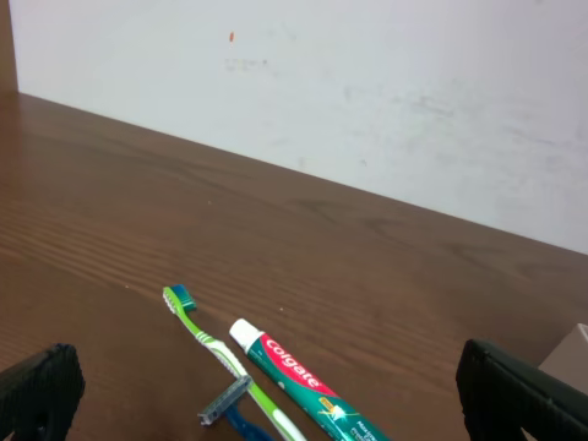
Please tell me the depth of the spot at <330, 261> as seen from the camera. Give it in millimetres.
441 millimetres
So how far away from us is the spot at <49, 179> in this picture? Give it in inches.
17.4 inches
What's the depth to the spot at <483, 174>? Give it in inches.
23.2 inches
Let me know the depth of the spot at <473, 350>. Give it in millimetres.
94 millimetres
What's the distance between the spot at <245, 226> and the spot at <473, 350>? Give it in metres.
0.380 metres
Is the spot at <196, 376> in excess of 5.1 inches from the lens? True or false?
true
